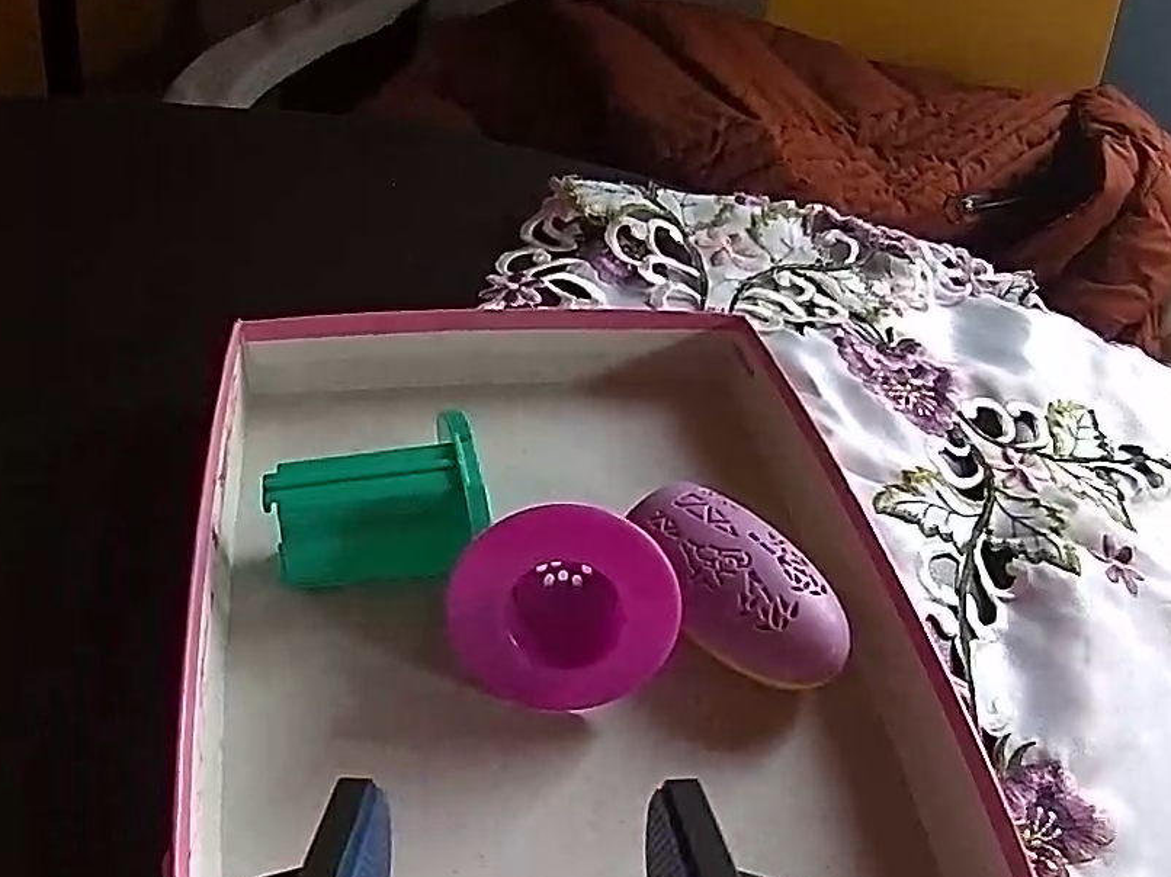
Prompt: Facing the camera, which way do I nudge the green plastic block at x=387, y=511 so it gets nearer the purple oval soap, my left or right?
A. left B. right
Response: A. left

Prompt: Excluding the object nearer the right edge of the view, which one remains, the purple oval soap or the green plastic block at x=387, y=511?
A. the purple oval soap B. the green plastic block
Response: B. the green plastic block

